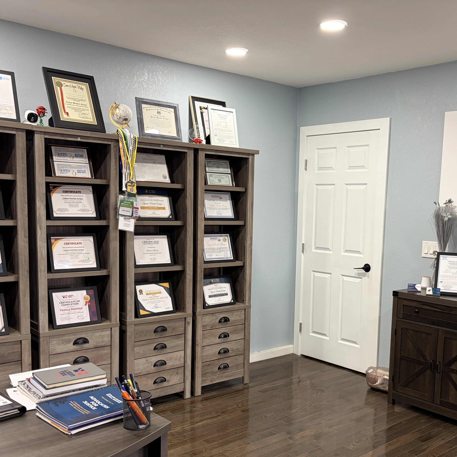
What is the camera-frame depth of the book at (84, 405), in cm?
181.9
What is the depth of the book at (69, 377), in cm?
199.4
